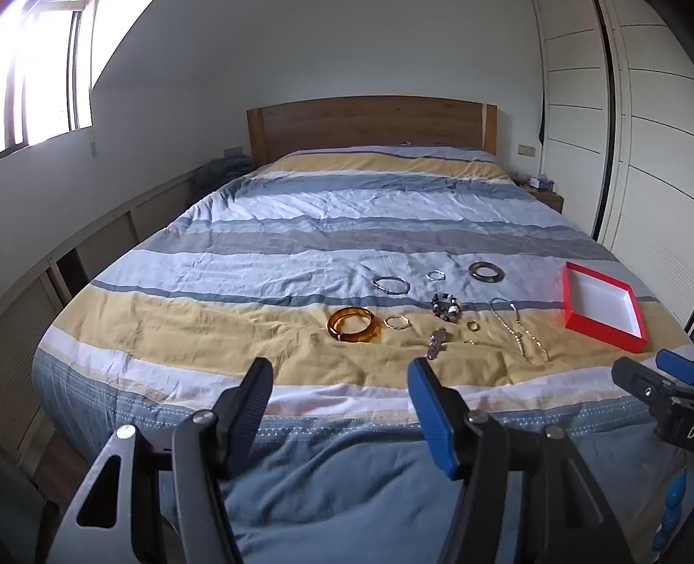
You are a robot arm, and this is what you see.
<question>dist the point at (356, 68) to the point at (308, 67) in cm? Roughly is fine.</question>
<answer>~35 cm</answer>
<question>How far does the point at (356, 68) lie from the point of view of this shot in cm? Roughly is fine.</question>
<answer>~157 cm</answer>
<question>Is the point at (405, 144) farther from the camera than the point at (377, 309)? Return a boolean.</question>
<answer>true</answer>
